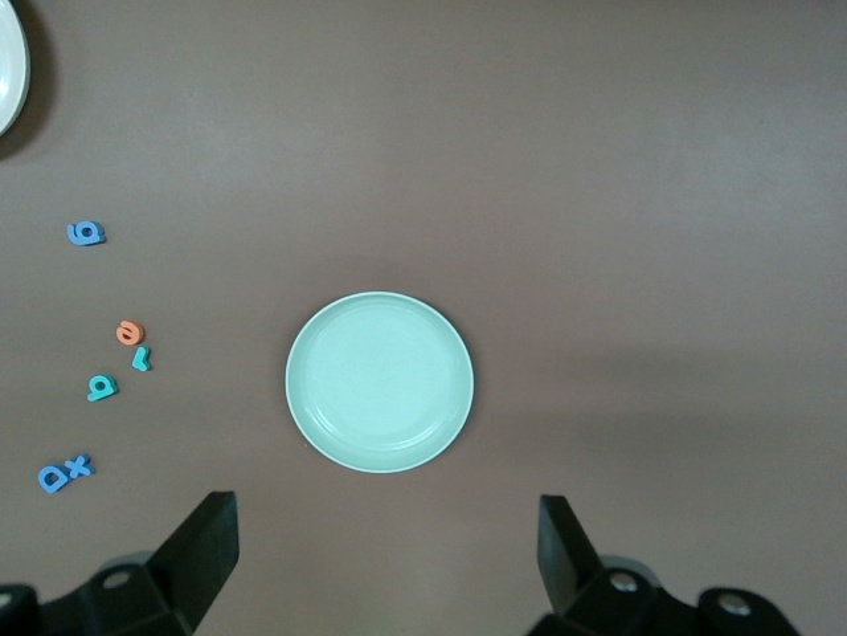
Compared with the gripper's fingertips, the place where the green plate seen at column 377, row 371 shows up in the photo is higher.
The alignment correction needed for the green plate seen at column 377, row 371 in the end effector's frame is 39 mm to the left and 42 mm down.
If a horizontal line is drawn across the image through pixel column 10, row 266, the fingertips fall below it.
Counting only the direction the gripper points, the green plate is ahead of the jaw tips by 392 mm.
